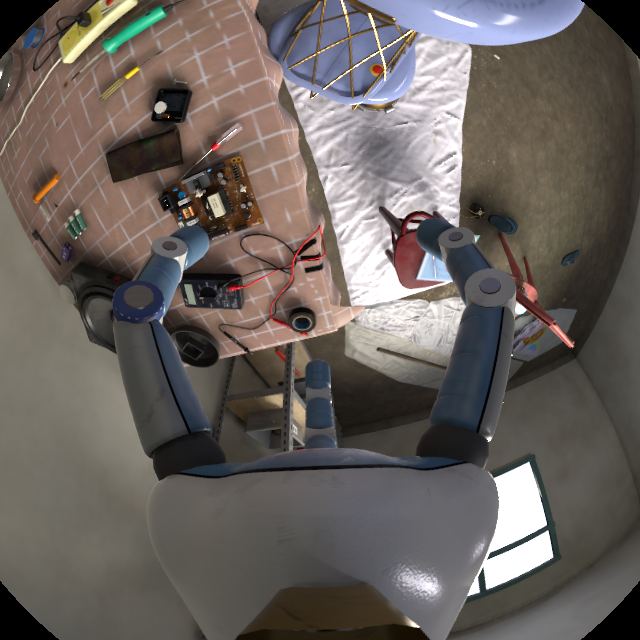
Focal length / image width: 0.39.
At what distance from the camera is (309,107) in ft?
2.429

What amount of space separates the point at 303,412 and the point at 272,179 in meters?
1.161

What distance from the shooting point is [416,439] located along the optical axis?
229.8 cm

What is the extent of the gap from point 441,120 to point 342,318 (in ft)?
3.347

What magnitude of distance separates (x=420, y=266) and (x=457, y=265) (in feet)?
2.983

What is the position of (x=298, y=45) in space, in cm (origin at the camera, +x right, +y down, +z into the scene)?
(-6.4, -81.7, 41.1)

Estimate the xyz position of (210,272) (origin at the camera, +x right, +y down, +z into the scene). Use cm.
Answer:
(-20.9, -9.1, 43.8)

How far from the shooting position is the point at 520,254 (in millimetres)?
1214

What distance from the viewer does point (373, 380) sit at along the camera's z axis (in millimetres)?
2003

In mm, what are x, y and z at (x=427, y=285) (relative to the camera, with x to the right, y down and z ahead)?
(453, -146, 977)

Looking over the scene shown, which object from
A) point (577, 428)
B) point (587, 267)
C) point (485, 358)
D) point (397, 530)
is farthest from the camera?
point (577, 428)

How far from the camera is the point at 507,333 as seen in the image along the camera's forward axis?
5.5cm

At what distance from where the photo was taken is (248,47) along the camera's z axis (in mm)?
185

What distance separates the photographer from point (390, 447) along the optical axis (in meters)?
2.332

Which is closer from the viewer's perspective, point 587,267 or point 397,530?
point 397,530

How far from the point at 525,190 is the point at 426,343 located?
49.22 inches

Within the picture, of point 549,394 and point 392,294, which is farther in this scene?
point 549,394

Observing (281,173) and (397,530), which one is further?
(281,173)

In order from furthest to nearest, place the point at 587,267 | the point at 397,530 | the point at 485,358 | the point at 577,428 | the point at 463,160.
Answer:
1. the point at 577,428
2. the point at 587,267
3. the point at 463,160
4. the point at 485,358
5. the point at 397,530

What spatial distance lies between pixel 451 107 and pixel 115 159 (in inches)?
48.34

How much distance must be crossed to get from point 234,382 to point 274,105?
54.85 inches

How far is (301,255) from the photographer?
0.428m

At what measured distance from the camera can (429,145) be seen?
844mm
